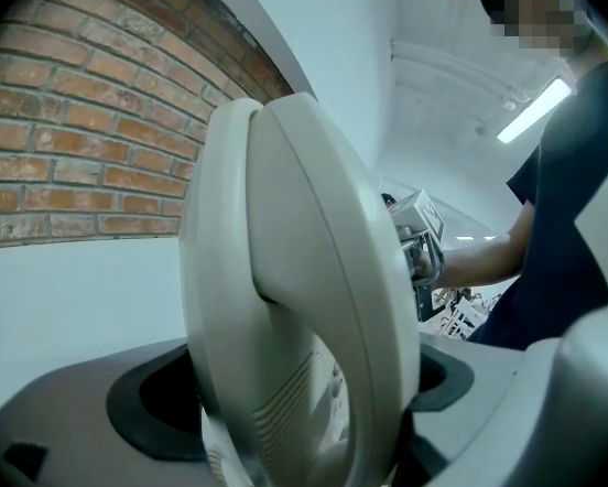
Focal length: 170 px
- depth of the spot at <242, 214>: 0.069 m.
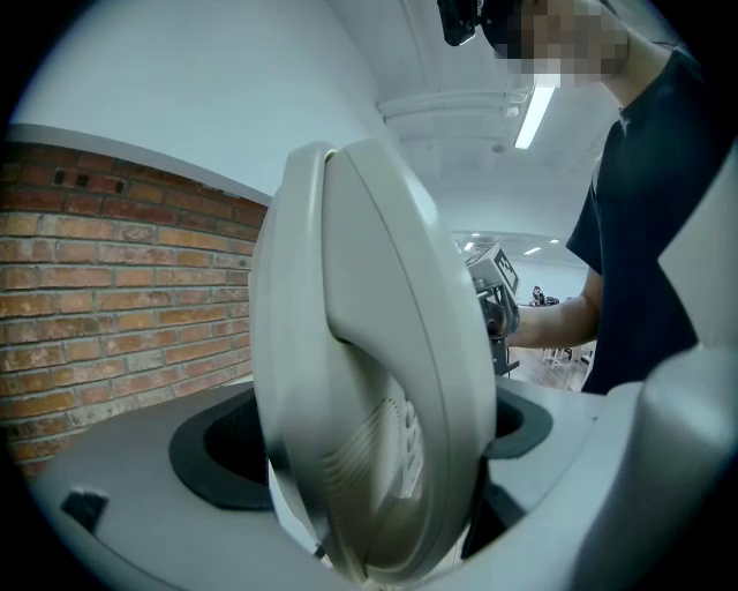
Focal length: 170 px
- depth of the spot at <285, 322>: 0.069 m.
